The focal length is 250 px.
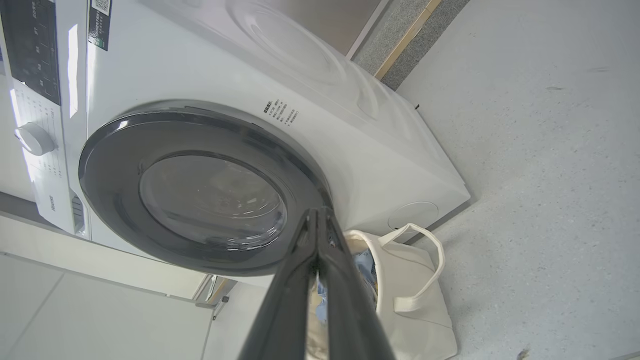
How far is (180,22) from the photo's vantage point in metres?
0.299

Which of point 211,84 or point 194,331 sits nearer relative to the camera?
point 211,84

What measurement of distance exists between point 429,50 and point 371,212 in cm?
73.4

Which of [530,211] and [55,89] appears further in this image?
[530,211]

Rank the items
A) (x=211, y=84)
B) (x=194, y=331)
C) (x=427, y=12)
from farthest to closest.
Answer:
(x=194, y=331)
(x=427, y=12)
(x=211, y=84)

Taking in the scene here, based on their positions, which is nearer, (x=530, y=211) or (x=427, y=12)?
(x=530, y=211)

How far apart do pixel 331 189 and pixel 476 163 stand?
356mm

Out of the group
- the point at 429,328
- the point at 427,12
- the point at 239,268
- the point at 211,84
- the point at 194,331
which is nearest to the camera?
the point at 211,84

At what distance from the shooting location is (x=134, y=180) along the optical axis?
0.451 m

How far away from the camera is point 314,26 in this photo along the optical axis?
1.044m

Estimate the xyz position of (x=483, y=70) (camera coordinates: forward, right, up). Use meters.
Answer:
(0.651, 0.452, 0.297)

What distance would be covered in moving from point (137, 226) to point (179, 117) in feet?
1.133

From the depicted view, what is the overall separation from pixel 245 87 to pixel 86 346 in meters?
2.191

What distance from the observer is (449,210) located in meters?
0.533

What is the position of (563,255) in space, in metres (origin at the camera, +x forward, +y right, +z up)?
(0.363, 0.382, -0.117)

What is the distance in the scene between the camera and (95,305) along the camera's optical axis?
1.687 metres

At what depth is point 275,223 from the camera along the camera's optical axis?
0.577 meters

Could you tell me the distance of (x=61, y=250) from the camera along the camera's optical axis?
5.734ft

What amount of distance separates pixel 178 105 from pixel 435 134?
658 mm

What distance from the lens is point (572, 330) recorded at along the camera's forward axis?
318 mm

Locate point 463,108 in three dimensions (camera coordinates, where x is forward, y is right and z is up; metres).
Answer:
(0.665, 0.401, 0.197)

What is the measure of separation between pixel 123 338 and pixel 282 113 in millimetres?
2185

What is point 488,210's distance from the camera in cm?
49.6
